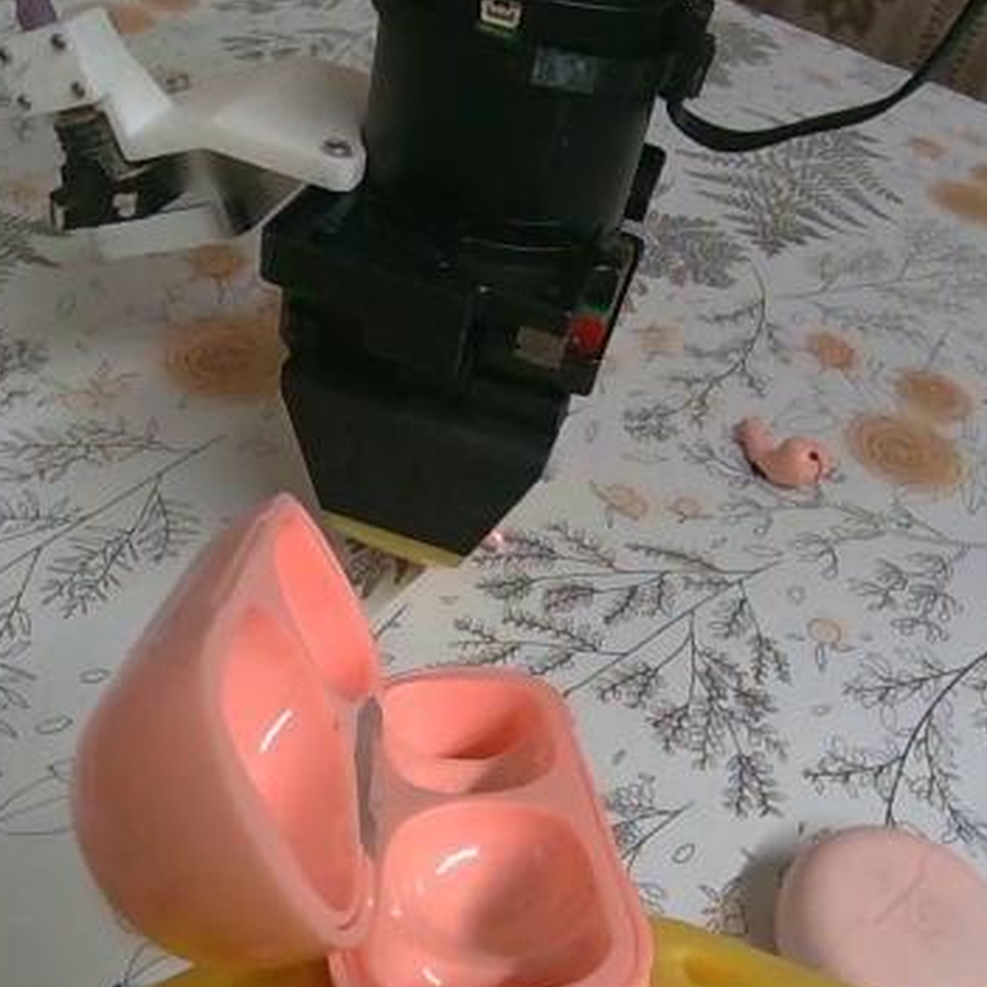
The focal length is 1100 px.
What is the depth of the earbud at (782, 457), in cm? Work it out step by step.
True size ≈ 2.7 cm
Edge pixels: (744, 444), (829, 474)
Size in pixels = √((829 - 744)² + (474 - 444)²) = 90 px
Distance from the camera = focal length · true size / size in pixels = 1100 · 2.7 / 90 = 33.0 cm
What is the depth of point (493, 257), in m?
0.212
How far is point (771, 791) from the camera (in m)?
0.258
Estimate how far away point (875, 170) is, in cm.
51.7
